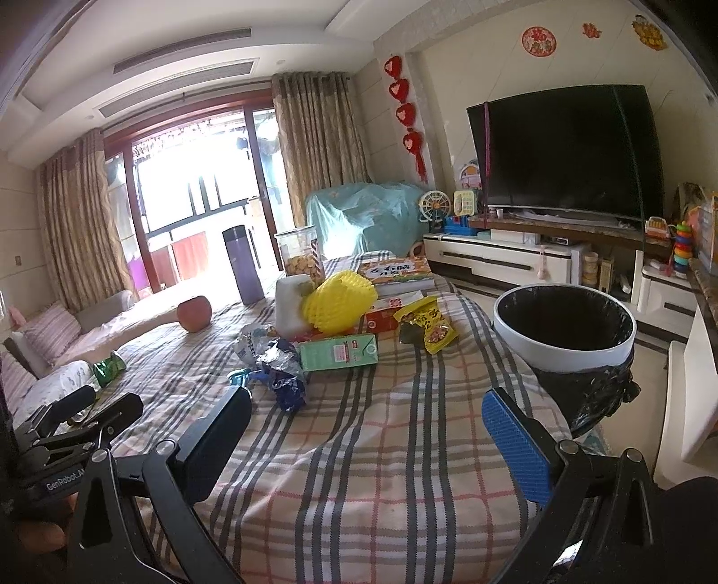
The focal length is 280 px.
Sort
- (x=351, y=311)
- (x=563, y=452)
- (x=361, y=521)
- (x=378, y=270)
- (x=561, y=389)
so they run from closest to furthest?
1. (x=563, y=452)
2. (x=361, y=521)
3. (x=561, y=389)
4. (x=351, y=311)
5. (x=378, y=270)

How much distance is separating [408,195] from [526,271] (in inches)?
43.61

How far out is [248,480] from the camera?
0.19 metres

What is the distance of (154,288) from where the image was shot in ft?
6.74

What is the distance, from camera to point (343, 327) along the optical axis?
1.183 feet

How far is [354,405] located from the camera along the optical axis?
0.27m

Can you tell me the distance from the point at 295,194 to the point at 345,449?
2583 mm

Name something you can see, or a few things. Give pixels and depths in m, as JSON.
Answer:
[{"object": "green carton", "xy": [339, 353], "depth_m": 0.304}, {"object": "yellow snack bag", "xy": [426, 326], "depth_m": 0.311}, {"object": "bin", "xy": [566, 328], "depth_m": 0.343}]

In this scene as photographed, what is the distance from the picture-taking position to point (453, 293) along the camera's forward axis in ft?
1.57

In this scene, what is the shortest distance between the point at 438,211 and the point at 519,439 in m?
2.08

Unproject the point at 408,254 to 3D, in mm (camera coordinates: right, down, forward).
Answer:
(333, -402, 2029)

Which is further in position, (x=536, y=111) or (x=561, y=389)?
(x=536, y=111)

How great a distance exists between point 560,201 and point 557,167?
0.19 metres

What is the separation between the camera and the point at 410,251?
2.03 metres

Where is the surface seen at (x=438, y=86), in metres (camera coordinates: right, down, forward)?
(0.591, -1.760, 1.607)

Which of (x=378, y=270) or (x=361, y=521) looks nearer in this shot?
(x=361, y=521)

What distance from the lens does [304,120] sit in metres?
2.24

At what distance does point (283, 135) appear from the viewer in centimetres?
218.7
